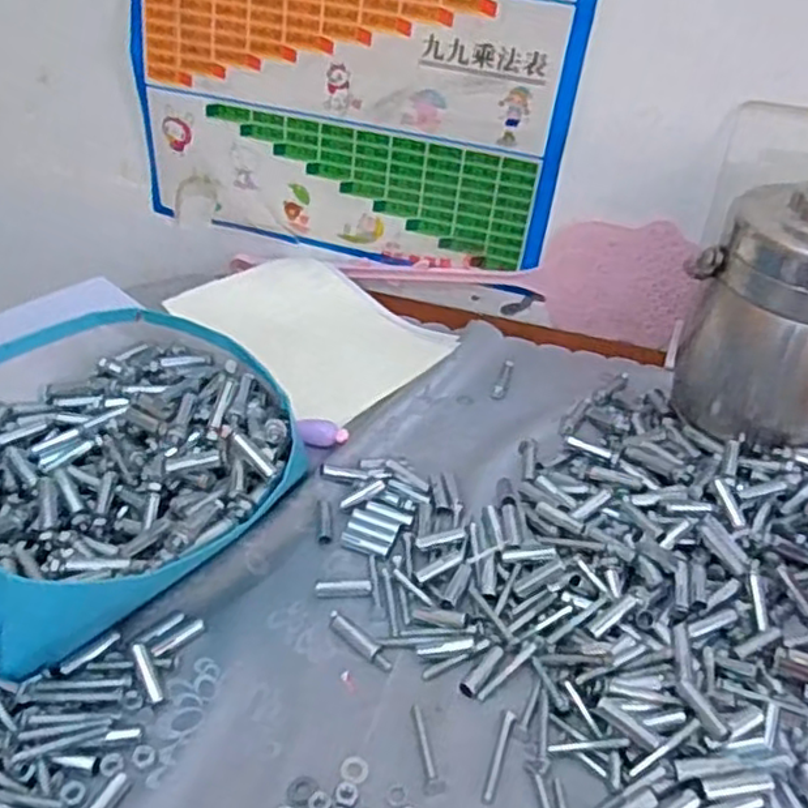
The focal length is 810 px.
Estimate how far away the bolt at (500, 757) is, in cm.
48.5
